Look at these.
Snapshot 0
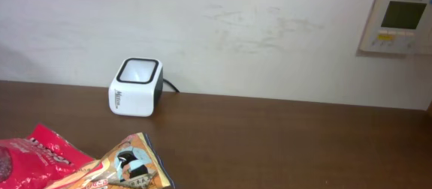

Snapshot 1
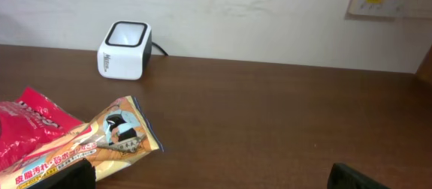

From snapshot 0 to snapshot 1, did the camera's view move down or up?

down

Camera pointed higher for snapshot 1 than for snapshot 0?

no

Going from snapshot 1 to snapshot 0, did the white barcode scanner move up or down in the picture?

down

